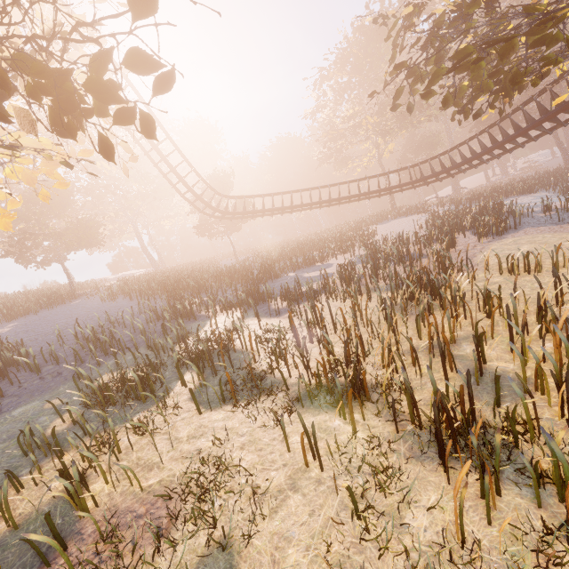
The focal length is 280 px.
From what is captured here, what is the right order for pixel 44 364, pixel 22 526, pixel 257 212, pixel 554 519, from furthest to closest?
pixel 257 212 > pixel 44 364 > pixel 22 526 > pixel 554 519

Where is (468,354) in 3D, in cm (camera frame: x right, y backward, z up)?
(450, -694, -170)

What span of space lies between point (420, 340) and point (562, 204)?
71.1 ft

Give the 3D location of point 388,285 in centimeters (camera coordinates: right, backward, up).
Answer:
(481, -1309, -6)

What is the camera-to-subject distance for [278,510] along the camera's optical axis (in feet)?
14.5

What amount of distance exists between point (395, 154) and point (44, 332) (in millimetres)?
69095

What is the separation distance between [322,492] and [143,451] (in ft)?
13.8

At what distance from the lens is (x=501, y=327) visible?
7.66m

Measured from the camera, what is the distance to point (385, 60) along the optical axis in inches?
1469

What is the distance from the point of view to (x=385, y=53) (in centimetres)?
3803

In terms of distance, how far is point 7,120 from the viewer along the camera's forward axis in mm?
3234

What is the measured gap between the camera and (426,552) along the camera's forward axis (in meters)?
3.18

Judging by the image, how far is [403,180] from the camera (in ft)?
172

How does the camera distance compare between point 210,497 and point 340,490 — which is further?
point 210,497

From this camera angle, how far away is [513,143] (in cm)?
1755

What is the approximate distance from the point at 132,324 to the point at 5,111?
11.7 metres

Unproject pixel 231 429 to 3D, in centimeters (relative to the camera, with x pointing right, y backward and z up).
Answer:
(-120, -644, -329)

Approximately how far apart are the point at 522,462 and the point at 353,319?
590 cm

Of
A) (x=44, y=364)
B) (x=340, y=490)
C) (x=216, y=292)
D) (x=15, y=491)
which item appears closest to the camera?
(x=340, y=490)

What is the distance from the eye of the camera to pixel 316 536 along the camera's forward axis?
3.95m

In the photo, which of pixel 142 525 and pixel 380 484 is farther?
pixel 142 525

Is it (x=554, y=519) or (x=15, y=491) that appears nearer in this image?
(x=554, y=519)

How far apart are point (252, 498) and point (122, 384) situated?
645 centimetres
